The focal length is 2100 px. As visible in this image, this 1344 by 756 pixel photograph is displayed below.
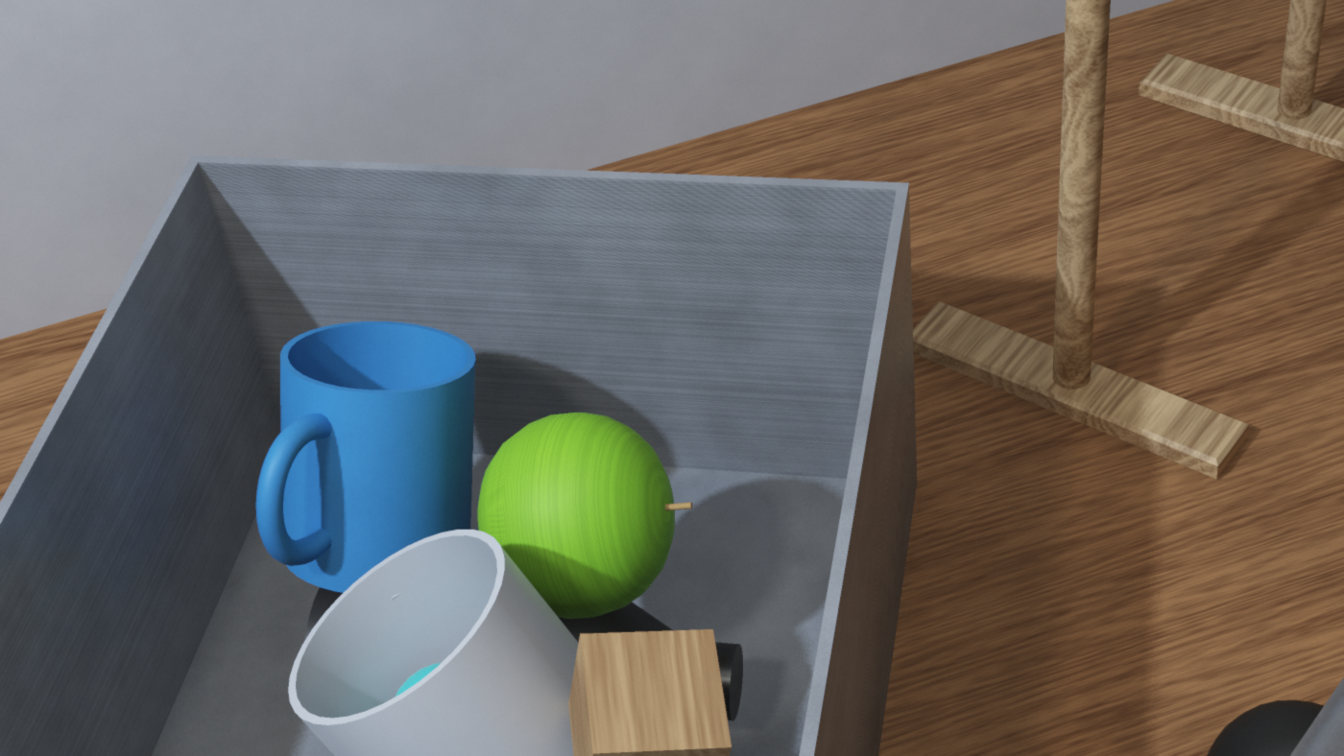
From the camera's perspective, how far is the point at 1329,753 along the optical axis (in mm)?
455

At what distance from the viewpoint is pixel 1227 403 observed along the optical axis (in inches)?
37.54

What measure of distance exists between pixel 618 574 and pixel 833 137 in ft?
1.362

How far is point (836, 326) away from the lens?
876 mm

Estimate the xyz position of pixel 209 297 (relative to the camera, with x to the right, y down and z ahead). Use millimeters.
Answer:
(-197, -34, 896)

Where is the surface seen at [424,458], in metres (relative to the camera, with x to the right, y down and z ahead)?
(-0.095, 0.031, 0.812)

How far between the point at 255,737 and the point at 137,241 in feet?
1.005

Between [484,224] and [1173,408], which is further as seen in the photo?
[1173,408]

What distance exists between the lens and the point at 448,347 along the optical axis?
85.4 cm

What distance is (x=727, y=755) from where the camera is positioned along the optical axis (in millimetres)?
667

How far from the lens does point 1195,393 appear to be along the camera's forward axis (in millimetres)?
960

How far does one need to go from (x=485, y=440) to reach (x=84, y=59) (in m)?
0.261

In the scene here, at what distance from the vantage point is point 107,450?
0.811m

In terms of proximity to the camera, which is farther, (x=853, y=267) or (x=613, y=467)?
(x=853, y=267)

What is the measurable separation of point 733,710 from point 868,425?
153 mm

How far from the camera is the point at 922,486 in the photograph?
93.5cm
